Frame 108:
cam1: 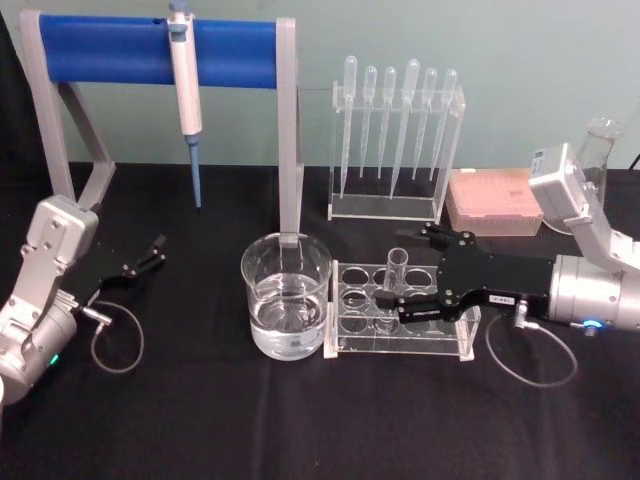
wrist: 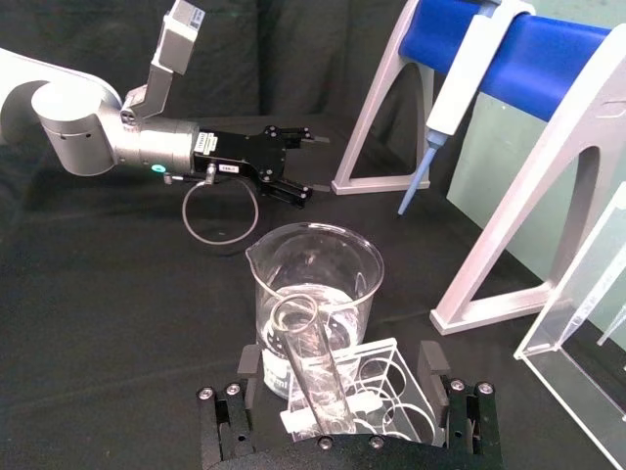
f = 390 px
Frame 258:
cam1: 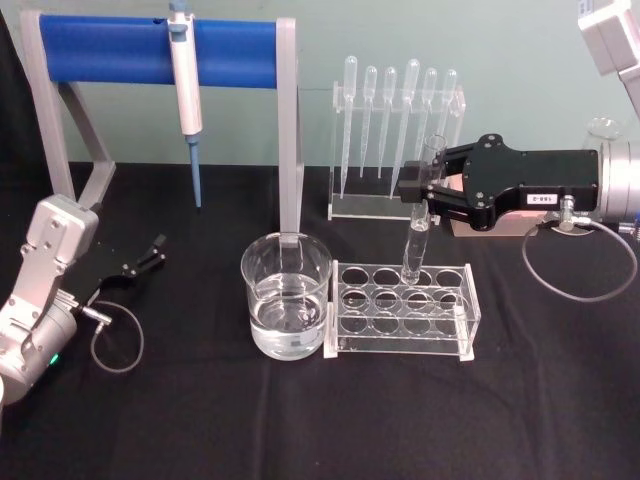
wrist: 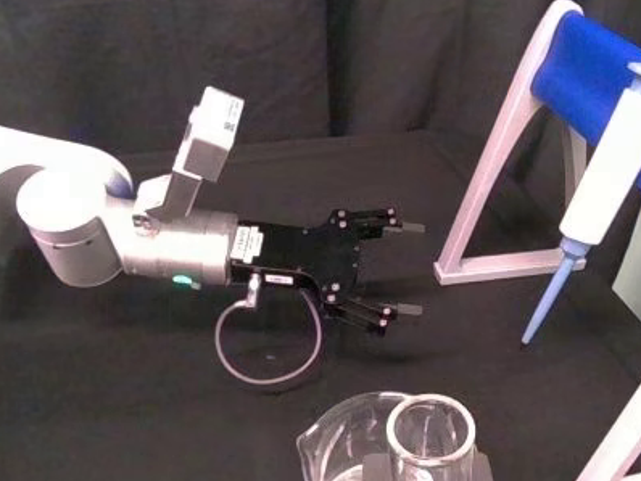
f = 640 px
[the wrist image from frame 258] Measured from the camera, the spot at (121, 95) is 855 millimeters away.
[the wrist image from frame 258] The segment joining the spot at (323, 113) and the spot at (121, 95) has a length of 263 millimeters.
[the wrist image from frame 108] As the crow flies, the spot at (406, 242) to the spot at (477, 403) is 387 millimeters.
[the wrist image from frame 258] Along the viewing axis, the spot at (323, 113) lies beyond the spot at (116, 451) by 410 millimeters.
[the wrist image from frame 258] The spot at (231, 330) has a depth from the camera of 585 millimeters.
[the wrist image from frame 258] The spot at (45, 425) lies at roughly 502 millimeters from the camera.
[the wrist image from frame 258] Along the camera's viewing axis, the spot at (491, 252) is 693 millimeters out.
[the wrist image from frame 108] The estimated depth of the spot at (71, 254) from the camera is 429 millimeters.
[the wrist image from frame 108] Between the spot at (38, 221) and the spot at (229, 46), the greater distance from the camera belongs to the spot at (229, 46).
